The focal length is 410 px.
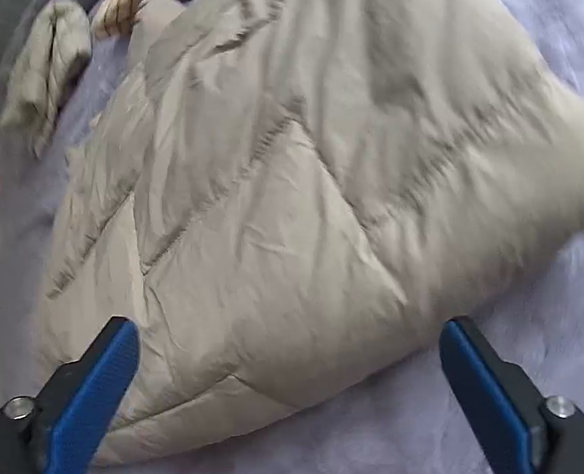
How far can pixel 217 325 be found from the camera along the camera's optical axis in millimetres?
163

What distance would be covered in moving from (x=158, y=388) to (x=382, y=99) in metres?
0.167

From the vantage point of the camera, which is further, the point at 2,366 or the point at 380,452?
the point at 2,366

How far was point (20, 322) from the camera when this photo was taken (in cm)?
72.1

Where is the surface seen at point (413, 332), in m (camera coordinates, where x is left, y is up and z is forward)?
(-0.040, -0.032, 0.129)

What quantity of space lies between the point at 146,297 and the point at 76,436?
132mm

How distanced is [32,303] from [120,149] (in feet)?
1.987

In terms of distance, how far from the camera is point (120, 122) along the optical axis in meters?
0.245

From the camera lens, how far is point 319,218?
14.0 centimetres

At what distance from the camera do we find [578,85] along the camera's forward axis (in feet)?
0.426

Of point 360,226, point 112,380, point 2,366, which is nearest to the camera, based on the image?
point 112,380

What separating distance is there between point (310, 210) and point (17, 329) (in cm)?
88.2

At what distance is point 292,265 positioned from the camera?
0.144m

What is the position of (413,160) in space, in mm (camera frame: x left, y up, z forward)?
(-38, 23, 122)

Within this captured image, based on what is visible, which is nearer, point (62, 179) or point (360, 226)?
point (360, 226)

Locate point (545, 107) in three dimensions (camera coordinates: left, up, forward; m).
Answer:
(-0.074, 0.036, 0.099)

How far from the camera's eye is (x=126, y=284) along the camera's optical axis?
21.3 cm

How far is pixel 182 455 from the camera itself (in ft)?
0.951

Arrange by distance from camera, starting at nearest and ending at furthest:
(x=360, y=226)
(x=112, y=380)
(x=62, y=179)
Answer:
(x=112, y=380), (x=360, y=226), (x=62, y=179)

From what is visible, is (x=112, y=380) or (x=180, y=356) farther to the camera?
(x=180, y=356)

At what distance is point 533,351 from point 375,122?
10.3cm

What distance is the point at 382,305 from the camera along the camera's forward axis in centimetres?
12.6

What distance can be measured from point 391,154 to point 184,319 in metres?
0.113
